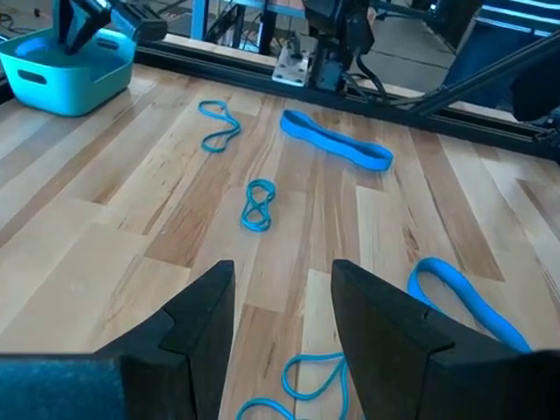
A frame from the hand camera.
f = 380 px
For pixel x=137, y=82 and pixel x=79, y=163, which is farther from the camera?
(a) pixel x=137, y=82
(b) pixel x=79, y=163
Answer: (a)
Quick one: depth of pixel x=43, y=336?
(a) 108 mm
(b) 213 mm
(c) 55 mm
Answer: (b)
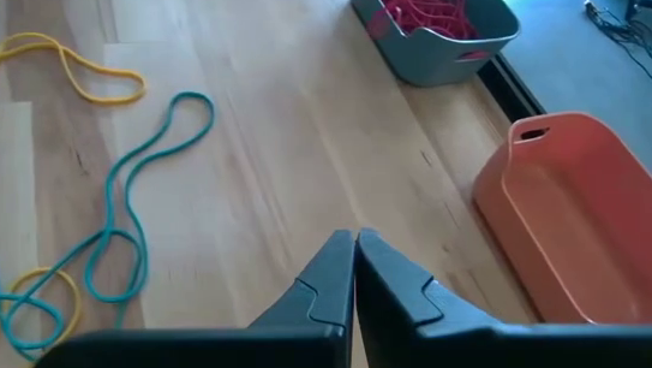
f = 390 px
For pixel x=244, y=251 and pixel x=494, y=203, which is farther from the camera?
(a) pixel x=244, y=251
(b) pixel x=494, y=203
Answer: (b)
Quick one: depth of pixel x=624, y=179?
(a) 277 mm
(b) 457 mm
Answer: (a)
